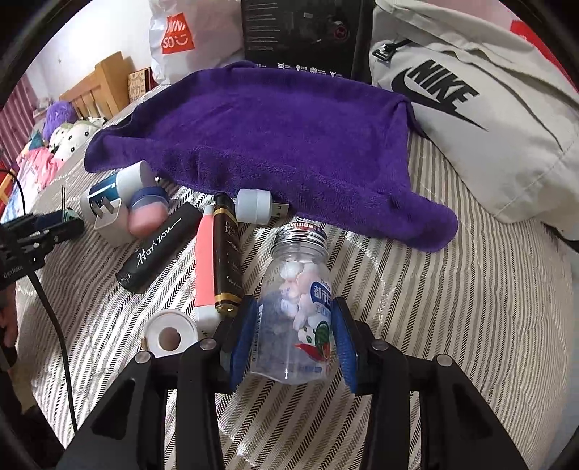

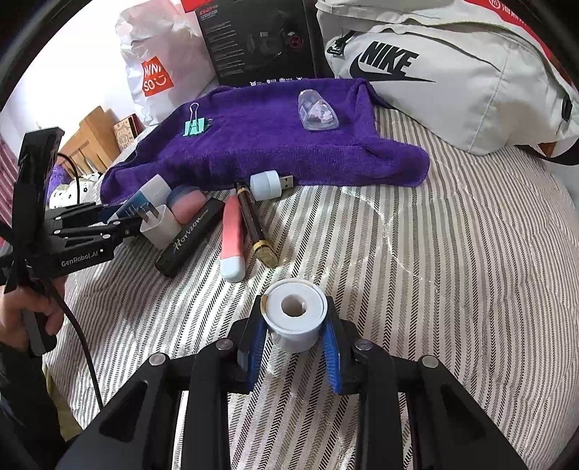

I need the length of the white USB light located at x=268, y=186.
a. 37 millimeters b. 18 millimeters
a
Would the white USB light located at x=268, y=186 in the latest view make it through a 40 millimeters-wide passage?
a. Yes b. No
a
